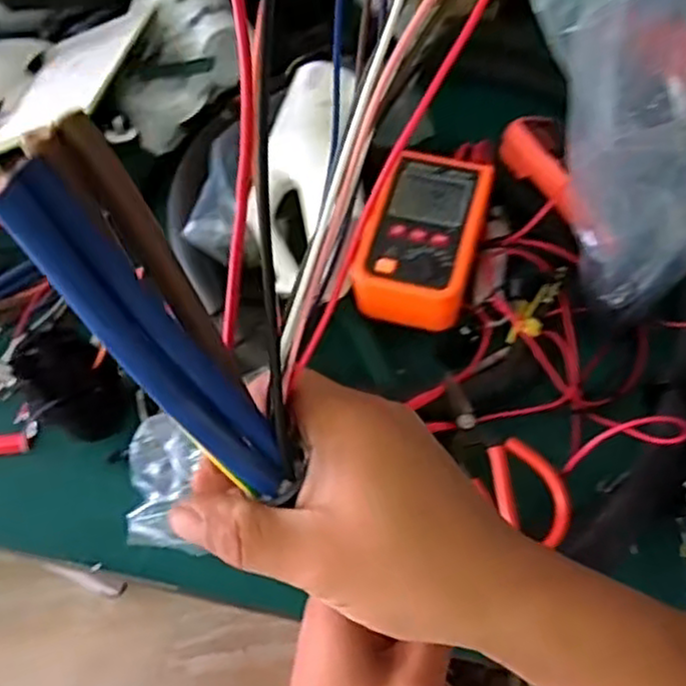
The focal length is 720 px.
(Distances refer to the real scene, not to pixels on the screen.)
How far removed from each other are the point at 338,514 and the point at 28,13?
33.68 inches

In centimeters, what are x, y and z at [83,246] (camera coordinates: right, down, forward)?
(-6.6, -2.4, 19.7)

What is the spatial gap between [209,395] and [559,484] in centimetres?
42.9

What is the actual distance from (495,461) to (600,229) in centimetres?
22.4

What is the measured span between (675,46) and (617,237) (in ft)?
0.756

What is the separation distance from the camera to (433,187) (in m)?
0.692

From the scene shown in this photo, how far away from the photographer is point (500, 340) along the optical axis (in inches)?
26.25

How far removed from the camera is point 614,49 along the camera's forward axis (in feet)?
1.737

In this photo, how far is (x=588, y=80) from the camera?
1.804 ft

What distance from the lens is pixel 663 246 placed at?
0.678 m

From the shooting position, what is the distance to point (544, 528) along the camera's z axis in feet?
1.865

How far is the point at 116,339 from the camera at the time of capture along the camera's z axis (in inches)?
8.01

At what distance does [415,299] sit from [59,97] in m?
0.415

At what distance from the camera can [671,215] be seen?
2.230 ft

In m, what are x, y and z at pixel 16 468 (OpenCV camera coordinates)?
(-0.292, 0.117, 0.664)

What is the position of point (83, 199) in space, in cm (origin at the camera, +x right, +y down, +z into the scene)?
(-6.8, -3.6, 20.2)

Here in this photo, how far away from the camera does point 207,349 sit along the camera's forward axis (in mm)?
231

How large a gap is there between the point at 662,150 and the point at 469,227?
20.3 cm
